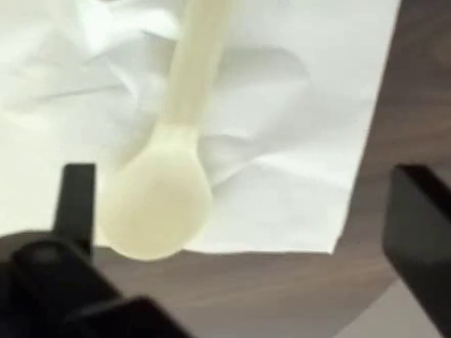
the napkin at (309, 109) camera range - 0.214 m
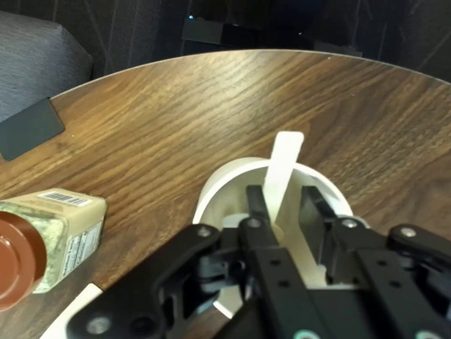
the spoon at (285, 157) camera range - 0.150 m
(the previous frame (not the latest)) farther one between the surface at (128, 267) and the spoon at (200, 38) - the surface at (128, 267)
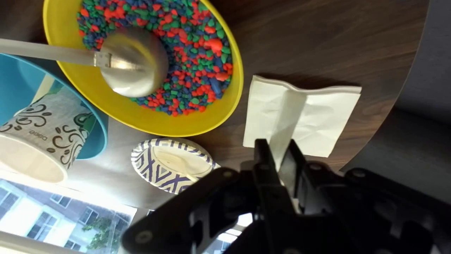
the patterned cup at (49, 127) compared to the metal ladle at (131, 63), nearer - the metal ladle
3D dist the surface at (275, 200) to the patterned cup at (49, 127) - 0.283 m
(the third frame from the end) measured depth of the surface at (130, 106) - 0.209 m
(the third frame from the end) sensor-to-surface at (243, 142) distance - 0.224 m
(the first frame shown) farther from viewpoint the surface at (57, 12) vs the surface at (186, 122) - the surface at (186, 122)
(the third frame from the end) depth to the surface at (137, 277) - 0.290 m
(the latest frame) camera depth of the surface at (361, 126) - 0.320 m
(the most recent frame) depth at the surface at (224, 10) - 0.247 m
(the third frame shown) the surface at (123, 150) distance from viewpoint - 0.462 m
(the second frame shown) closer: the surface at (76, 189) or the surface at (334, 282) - the surface at (334, 282)
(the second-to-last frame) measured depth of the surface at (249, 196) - 0.153 m
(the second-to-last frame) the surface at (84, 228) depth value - 0.212 m
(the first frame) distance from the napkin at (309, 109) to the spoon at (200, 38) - 0.042 m
